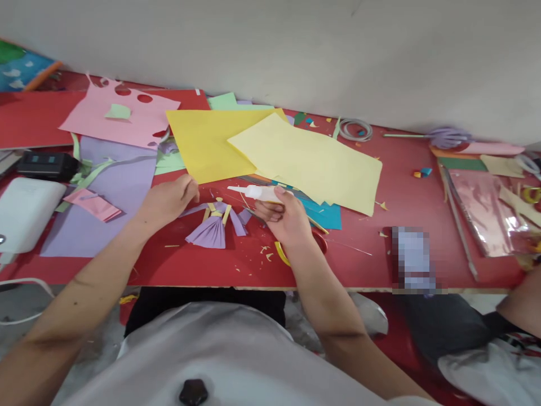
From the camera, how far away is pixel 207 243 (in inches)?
10.92

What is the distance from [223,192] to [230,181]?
1.36 inches

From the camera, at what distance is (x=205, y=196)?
326 millimetres

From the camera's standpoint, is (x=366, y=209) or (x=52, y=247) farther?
(x=366, y=209)

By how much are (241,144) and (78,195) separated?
1.109ft

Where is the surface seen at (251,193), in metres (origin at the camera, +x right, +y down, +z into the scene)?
(-0.029, -0.018, 0.260)

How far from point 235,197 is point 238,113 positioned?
10.51 inches

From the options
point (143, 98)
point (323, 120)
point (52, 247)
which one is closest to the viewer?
point (52, 247)

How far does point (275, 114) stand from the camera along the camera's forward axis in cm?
45.1

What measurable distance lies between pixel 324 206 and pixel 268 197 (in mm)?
198

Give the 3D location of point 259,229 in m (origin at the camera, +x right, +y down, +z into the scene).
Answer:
(-0.024, 0.070, 0.353)

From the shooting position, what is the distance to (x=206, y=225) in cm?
28.9

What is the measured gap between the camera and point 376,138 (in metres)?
0.574

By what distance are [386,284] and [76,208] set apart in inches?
24.85

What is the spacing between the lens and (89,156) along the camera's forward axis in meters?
0.257

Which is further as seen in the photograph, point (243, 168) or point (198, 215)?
point (243, 168)

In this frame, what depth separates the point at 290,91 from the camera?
1.415 ft

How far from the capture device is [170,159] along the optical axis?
1.054 ft

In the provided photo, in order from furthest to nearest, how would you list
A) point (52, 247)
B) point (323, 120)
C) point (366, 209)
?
point (323, 120) > point (366, 209) > point (52, 247)

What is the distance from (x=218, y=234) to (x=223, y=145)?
24.9 cm

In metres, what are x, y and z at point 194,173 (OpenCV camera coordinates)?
(-0.150, -0.079, 0.326)

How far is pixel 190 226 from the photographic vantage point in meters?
0.305
